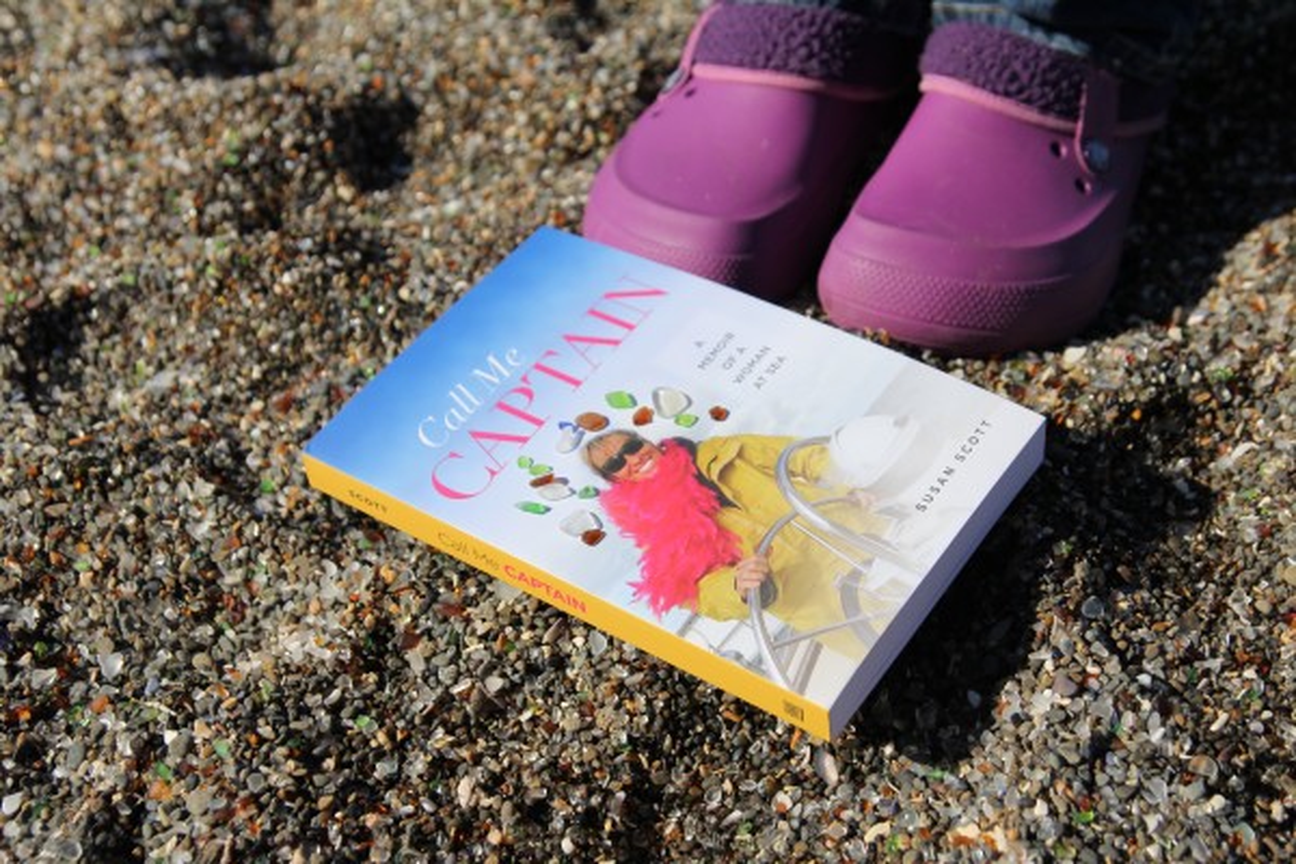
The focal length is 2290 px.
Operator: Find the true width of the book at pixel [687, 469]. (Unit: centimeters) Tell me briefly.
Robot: Edge to edge, the book at pixel [687, 469] spans 11.3cm.
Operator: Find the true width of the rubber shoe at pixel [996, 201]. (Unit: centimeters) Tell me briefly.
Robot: Edge to edge, the rubber shoe at pixel [996, 201] spans 11.0cm.
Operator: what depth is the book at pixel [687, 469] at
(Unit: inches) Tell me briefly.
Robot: The depth of the book at pixel [687, 469] is 27.8in.
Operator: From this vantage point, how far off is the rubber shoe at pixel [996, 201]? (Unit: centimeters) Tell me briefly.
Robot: The camera is separated from the rubber shoe at pixel [996, 201] by 75.7cm.
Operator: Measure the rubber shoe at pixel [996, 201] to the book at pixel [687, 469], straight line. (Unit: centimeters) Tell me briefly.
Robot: distance from the rubber shoe at pixel [996, 201] to the book at pixel [687, 469] is roughly 14.4cm
